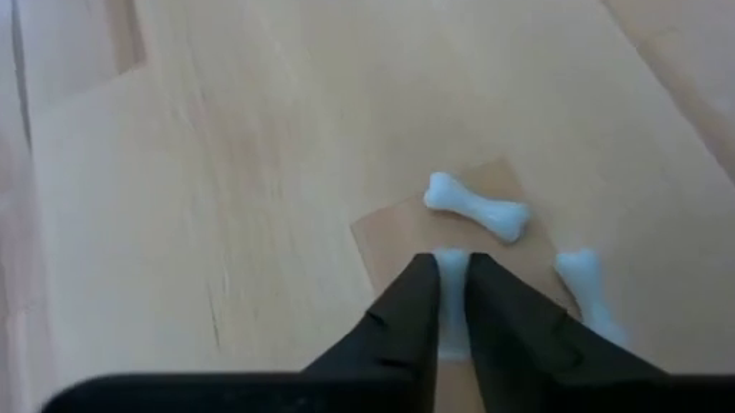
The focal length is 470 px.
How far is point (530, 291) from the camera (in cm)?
8.5
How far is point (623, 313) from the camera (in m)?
0.102
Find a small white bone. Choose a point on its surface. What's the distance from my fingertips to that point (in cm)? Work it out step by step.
Where the fingertips would meet: at (454, 276), depth ≈ 11.0 cm
Small white bone: at (503, 217), depth ≈ 11.1 cm
Forward = object depth - fingertip depth = 11.1 - 11.0 = 0.1 cm
Right of the fingertips ≈ 1.2 cm
Down from the fingertips ≈ -1.4 cm
Total distance = √(forward² + right² + down²) = √(0.1² + 1.2² + (-1.4)²) = 1.8 cm
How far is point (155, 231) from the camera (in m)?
0.129
